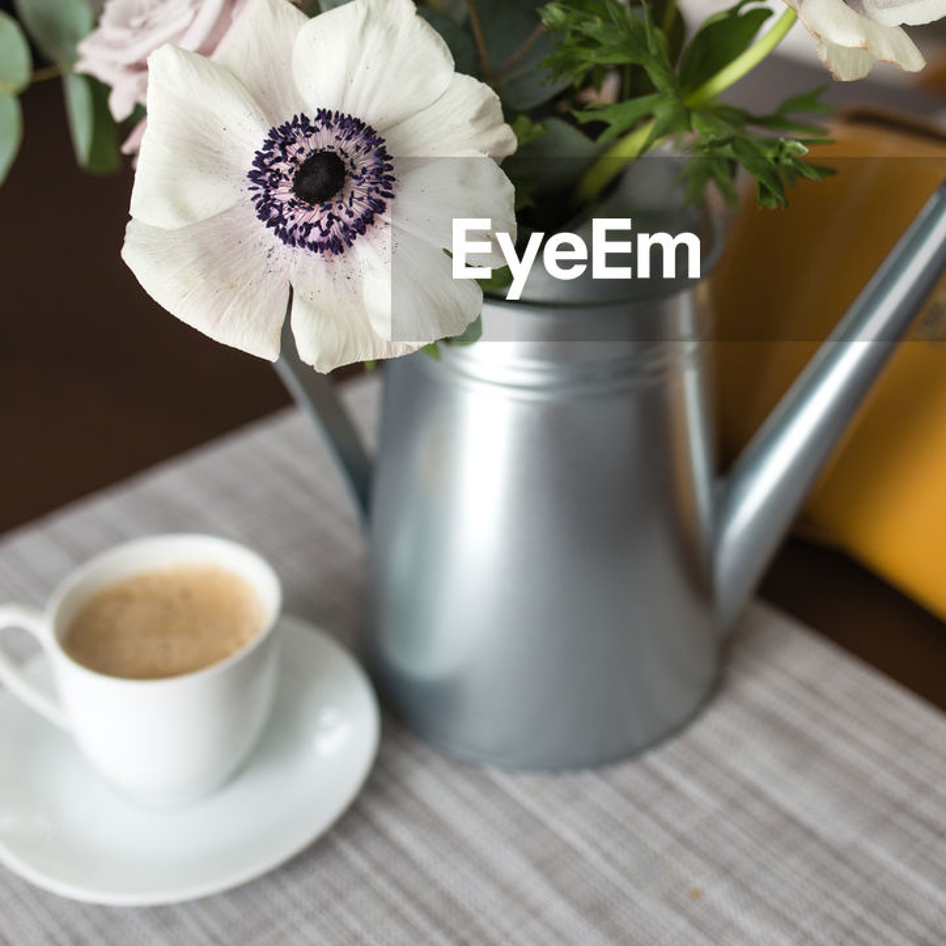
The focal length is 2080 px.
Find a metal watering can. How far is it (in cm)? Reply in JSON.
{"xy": [592, 505], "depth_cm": 61.7}
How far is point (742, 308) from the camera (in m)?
0.785
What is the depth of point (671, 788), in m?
0.657
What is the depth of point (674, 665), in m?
0.658
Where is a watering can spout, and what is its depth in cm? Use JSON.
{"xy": [834, 391], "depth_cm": 66.2}
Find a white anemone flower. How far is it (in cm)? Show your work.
Position in the image: (317, 182)
Endpoints: (130, 266), (499, 102)
Size in the image = √((499 − 130)² + (266 − 102)²) = 404 px
Actual size ≈ 10.0 cm
Depth = focal length × actual size / size in the image = 2080 × 10.0 / 404 = 51.5 cm
